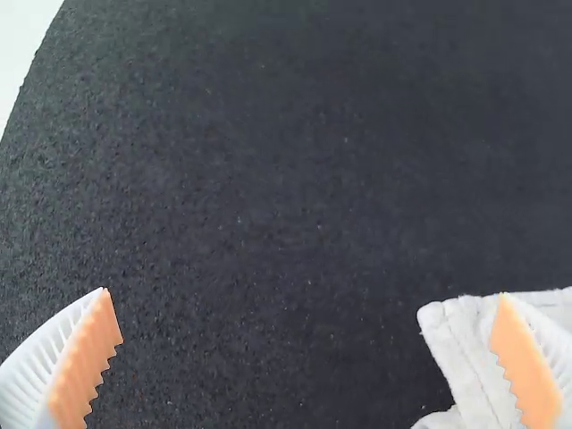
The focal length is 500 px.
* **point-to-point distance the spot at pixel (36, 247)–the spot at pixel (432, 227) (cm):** 21.7
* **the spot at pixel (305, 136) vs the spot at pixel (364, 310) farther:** spot at pixel (305, 136)
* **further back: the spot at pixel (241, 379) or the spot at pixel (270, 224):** spot at pixel (270, 224)
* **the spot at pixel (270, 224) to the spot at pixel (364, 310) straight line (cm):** 6.4
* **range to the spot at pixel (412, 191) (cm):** 26.6
